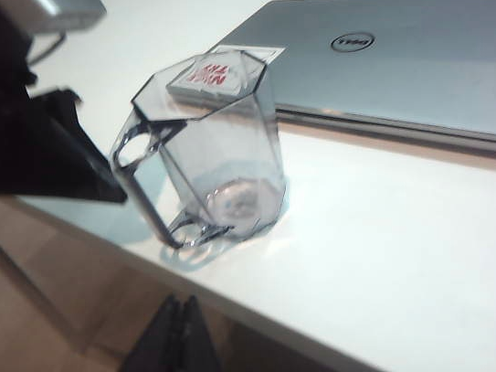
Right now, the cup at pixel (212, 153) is 5 inches from the gripper tips.
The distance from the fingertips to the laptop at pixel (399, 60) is 13 inches.
